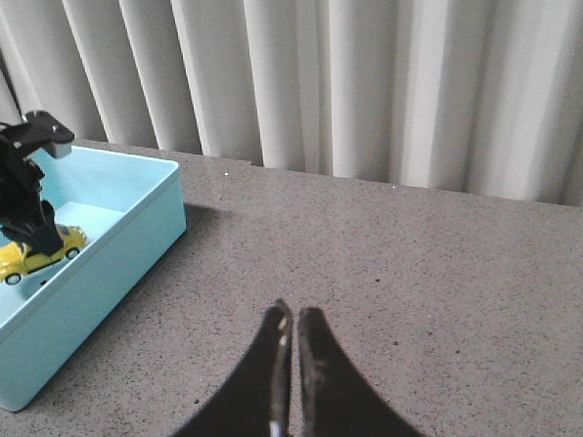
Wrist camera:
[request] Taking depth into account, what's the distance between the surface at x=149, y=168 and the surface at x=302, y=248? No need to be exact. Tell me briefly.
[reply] Close to 9 inches.
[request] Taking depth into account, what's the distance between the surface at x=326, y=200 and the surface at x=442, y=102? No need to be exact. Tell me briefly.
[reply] Close to 8 inches.
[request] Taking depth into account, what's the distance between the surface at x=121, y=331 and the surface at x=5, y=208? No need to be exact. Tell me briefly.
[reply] Close to 7 inches.
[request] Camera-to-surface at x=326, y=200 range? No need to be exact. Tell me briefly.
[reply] 28 inches, roughly.
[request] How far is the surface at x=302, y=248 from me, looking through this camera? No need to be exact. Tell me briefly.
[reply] Roughly 24 inches from the viewpoint.
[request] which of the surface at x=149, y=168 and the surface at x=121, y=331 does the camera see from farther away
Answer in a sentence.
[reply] The surface at x=149, y=168 is further away.
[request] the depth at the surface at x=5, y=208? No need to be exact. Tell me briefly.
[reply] Looks like 20 inches.
